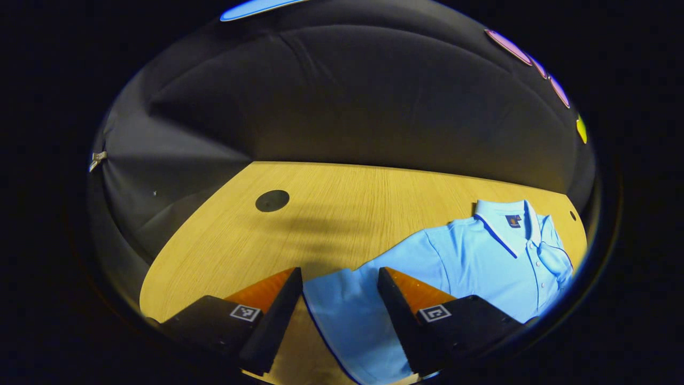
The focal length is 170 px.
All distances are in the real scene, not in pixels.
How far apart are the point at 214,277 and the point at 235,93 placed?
0.921 ft

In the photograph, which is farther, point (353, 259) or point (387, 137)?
point (387, 137)

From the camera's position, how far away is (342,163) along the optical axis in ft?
1.010

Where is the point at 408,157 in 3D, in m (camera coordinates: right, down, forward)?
(0.106, -0.074, 0.272)

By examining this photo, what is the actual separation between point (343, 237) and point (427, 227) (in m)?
0.103

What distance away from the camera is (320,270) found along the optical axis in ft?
0.501

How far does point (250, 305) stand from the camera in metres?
0.069

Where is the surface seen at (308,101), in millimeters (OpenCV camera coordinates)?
(-50, -146, 200)

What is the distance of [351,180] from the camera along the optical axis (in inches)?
10.51

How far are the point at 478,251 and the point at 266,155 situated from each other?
0.387 m

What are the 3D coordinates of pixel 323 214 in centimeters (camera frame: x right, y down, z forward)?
(-2.7, 2.6, 21.2)

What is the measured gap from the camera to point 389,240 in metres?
0.181

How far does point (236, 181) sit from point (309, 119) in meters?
0.180

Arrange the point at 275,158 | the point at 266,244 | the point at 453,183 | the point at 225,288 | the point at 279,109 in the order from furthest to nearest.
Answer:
the point at 275,158, the point at 453,183, the point at 279,109, the point at 266,244, the point at 225,288

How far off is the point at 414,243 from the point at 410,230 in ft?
0.076

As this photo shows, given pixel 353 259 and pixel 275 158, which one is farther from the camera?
pixel 275 158

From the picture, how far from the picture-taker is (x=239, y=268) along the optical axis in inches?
5.66

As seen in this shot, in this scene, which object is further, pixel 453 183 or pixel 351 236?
pixel 453 183

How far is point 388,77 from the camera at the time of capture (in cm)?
15.6

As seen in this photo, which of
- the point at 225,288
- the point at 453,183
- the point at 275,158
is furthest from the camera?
the point at 275,158

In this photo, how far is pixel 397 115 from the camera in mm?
205

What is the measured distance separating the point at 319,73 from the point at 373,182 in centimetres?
19.5

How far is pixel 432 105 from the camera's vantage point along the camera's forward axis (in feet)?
0.581
